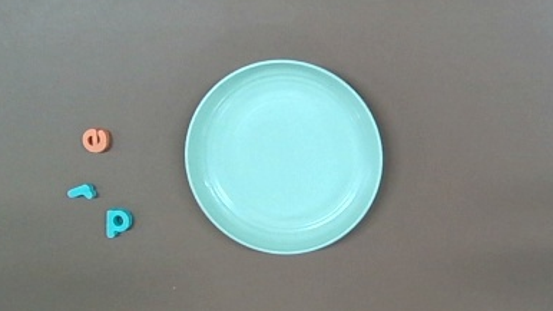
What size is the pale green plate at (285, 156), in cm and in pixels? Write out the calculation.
True span ≈ 20.0 cm
Edge pixels: (185, 157), (383, 157)
Span in pixels = 383 − 185 = 198 px
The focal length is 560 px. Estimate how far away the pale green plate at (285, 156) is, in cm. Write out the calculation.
Distance = focal length × true span / span in pixels = 560 × 20.0 / 198 = 56.6 cm
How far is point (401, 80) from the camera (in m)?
0.569
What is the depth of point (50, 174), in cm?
59.1
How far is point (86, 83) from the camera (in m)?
0.572
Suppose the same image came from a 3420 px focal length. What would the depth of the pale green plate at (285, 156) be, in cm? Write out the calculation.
Distance = focal length × true span / span in pixels = 3420 × 20.0 / 198 = 345.5 cm
